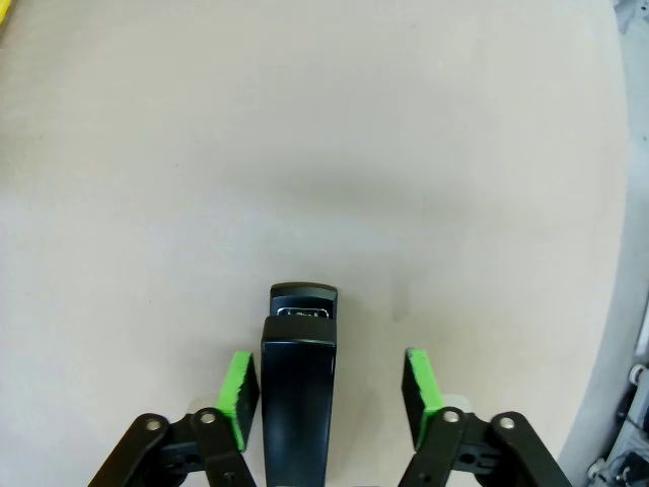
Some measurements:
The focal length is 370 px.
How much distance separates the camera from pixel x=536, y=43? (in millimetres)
172 millimetres
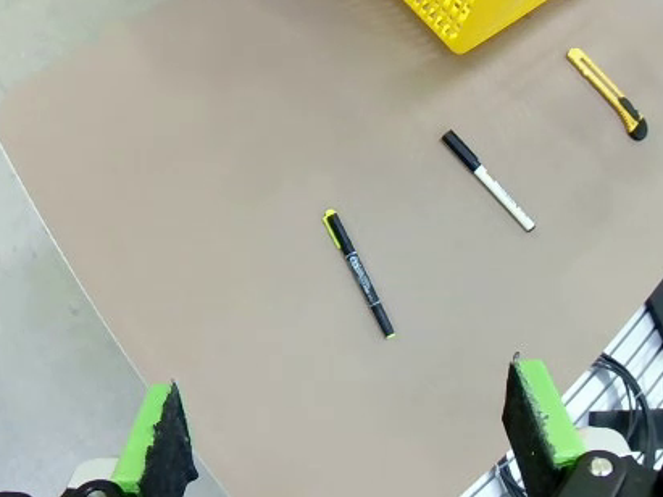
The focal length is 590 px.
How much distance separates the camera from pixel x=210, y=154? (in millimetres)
558 millimetres
